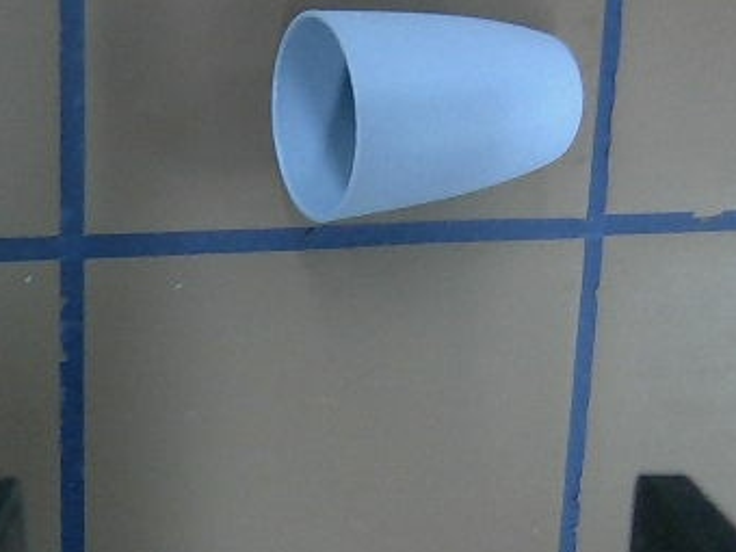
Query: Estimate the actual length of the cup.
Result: 4.7 in.
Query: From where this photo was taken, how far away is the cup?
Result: 14.0 in.
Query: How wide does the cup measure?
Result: 2.7 in.
